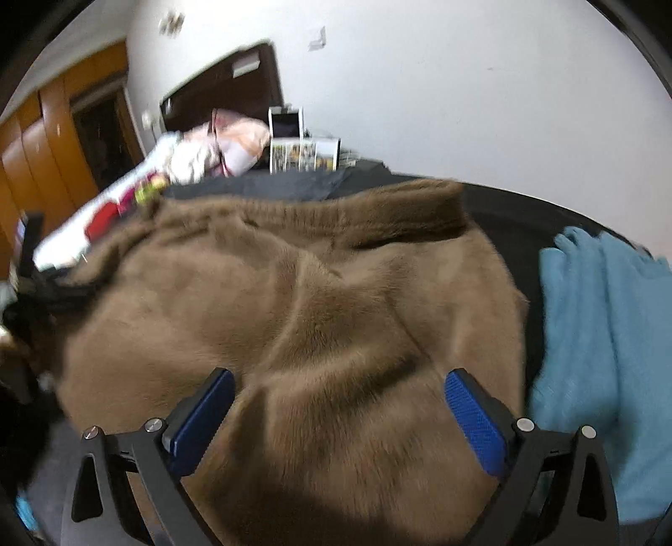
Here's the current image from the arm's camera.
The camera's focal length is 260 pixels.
- the spot at pixel column 489, row 189 vs the spot at pixel column 284, row 141 farther: the spot at pixel column 284, row 141
- greater camera distance (the spot at pixel column 171, row 143, the spot at pixel column 451, row 131): the spot at pixel column 171, row 143
- the spot at pixel column 202, row 163 depth (from camera): 1096 mm
- the spot at pixel column 220, row 104 camera depth: 1069 mm
